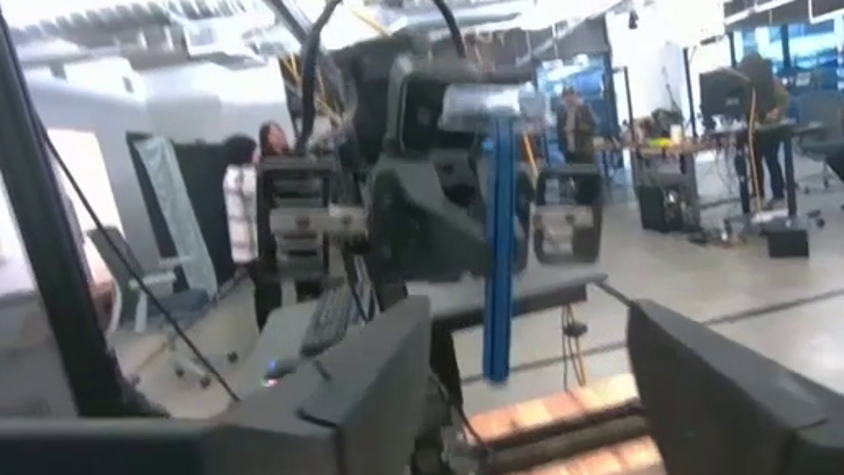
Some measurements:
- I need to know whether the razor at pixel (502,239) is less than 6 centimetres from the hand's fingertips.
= No.
